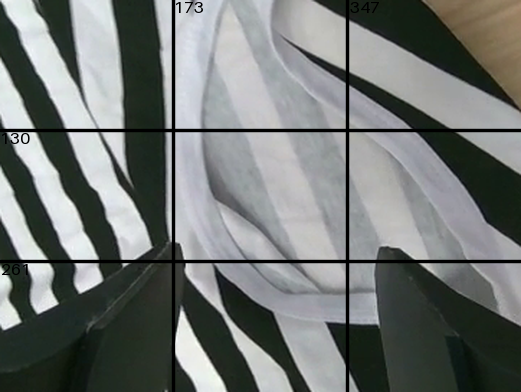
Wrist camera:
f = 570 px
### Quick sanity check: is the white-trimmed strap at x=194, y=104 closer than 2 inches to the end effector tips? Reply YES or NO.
NO.

